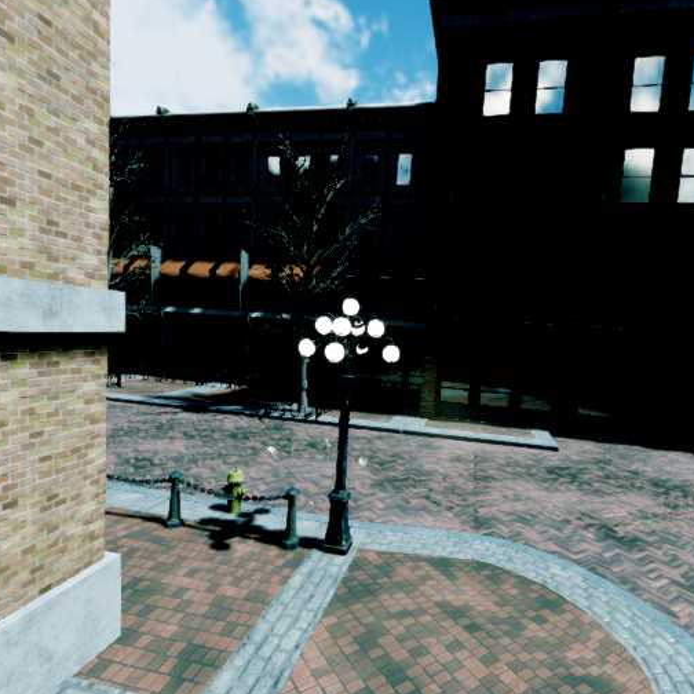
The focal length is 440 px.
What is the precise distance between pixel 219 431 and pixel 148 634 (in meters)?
9.29

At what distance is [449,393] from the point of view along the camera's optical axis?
16683 mm

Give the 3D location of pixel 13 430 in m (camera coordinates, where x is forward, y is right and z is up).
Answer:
(3.62, -2.57, -0.66)

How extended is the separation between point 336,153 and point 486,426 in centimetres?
1478

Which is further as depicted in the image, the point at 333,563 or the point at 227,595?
the point at 333,563

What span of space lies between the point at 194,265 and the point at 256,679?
862 inches

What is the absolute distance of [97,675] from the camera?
13.5 feet

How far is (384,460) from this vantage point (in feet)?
37.6

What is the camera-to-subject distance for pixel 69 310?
3.92m

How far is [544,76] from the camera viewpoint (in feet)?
50.8

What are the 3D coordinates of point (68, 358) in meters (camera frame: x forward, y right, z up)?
(4.05, -2.40, -0.12)

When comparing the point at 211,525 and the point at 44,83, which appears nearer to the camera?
the point at 44,83

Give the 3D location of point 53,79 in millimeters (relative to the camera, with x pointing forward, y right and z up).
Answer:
(3822, -2308, 2110)

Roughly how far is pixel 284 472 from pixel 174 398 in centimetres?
970

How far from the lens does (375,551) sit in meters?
6.46

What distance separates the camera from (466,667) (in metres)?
4.18

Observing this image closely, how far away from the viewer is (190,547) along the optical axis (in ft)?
21.2

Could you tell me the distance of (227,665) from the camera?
4185mm

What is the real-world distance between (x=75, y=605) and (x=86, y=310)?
105 inches

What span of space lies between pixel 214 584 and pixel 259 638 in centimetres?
125

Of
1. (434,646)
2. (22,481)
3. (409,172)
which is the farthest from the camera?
(409,172)

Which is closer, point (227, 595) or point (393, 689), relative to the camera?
point (393, 689)

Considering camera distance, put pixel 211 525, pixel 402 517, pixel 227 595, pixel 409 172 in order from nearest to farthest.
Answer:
1. pixel 227 595
2. pixel 211 525
3. pixel 402 517
4. pixel 409 172
